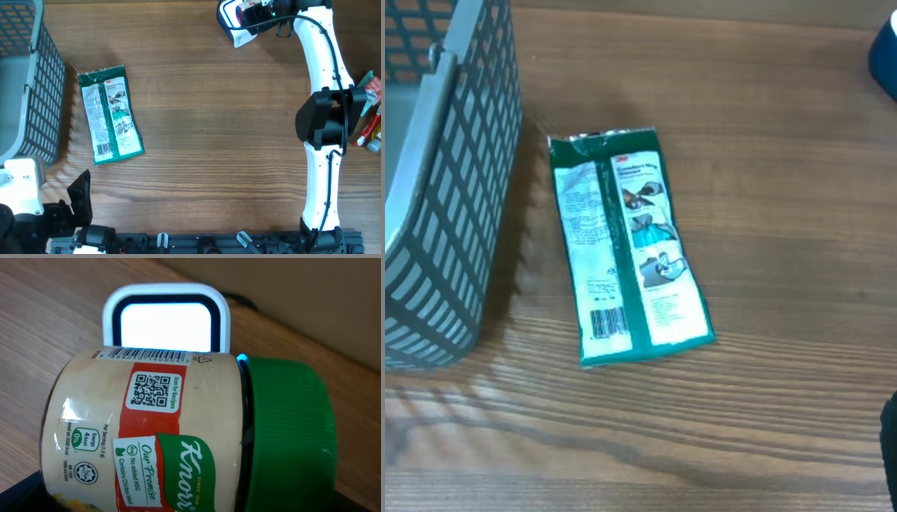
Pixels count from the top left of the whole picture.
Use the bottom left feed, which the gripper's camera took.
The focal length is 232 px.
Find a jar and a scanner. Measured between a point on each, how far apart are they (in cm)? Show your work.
Jar: at (161, 436), depth: about 6.2 cm
Scanner: at (165, 322), depth: about 15.8 cm
Difference in the image plane: about 5.7 cm
Depth difference = 15.8 - 6.2 = 9.6 cm
Distance = sqrt(difference in the image plane^2 + depth difference^2) = sqrt(5.7^2 + 9.6^2) = 11.2 cm
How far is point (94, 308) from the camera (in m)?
0.253
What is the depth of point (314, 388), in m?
0.070
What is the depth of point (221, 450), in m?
0.062
